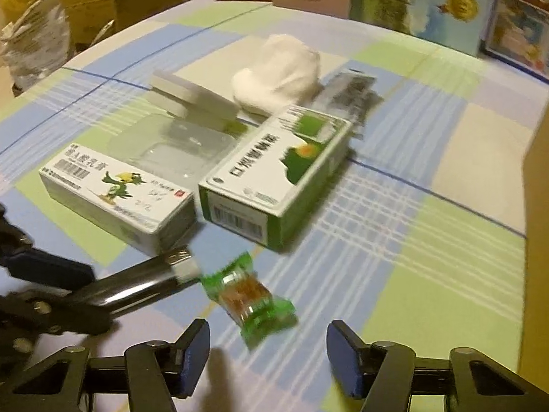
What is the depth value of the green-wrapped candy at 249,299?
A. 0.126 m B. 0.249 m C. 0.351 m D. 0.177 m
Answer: D. 0.177 m
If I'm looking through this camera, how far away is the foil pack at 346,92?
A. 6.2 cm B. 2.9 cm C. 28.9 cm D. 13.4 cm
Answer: C. 28.9 cm
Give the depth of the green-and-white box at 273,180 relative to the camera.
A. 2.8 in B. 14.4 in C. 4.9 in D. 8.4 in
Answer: D. 8.4 in
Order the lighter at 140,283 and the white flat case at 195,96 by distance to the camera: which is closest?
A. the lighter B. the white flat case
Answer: A. the lighter
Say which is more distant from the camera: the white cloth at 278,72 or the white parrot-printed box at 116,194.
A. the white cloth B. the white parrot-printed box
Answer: A. the white cloth
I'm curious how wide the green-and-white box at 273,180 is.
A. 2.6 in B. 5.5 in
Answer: A. 2.6 in
